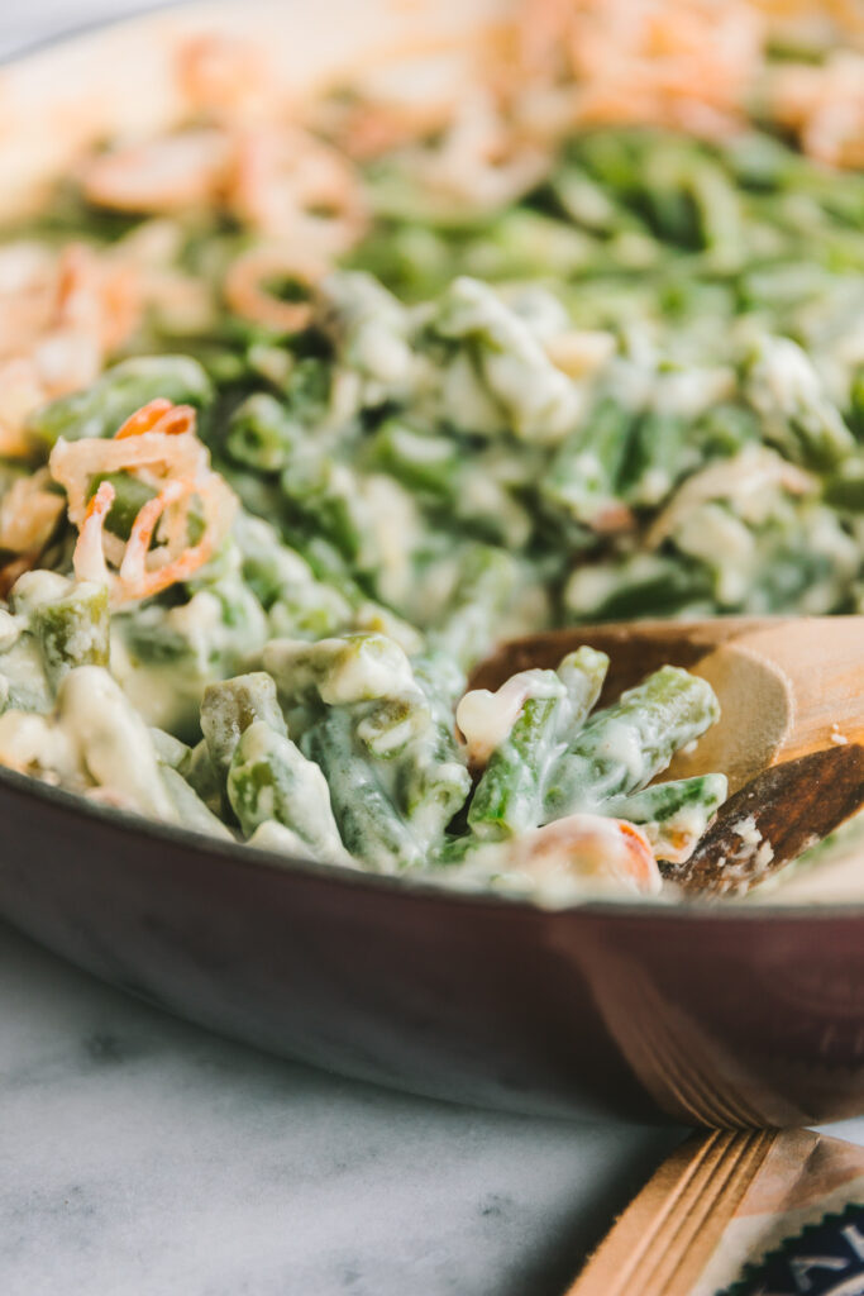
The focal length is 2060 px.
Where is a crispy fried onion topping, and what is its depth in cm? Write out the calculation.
Location: (161, 519)
Endpoints: (138, 599), (153, 401)
Size in the image = √((153 − 138)² + (599 − 401)²) = 199 px
Physical size ≈ 3.2 cm
Depth = focal length × physical size ÷ size in the image = 2060 × 3.2 ÷ 199 = 33.1 cm
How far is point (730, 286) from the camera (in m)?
0.430
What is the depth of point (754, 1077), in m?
0.276
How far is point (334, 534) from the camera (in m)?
0.380
